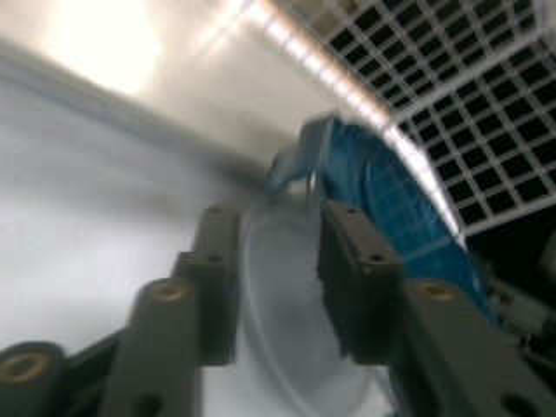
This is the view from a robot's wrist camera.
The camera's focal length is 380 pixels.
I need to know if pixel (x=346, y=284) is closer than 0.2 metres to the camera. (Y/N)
Y
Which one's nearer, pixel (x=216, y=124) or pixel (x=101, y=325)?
Pixel (x=101, y=325)
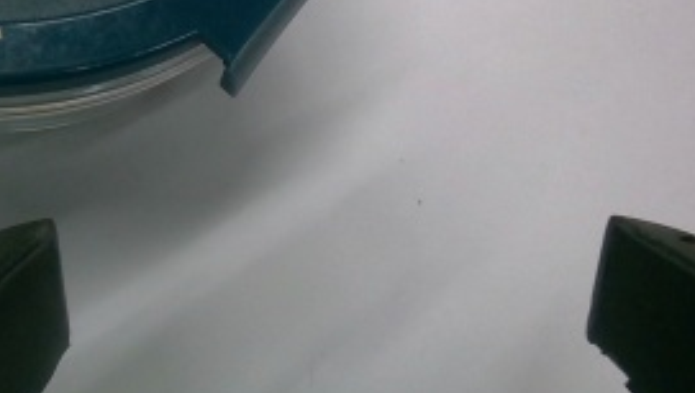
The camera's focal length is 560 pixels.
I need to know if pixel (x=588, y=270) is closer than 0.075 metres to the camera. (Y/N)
N
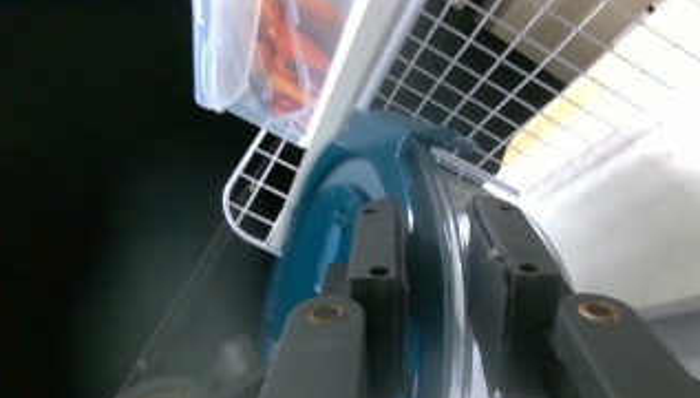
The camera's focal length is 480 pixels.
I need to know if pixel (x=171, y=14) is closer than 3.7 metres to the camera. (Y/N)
Y
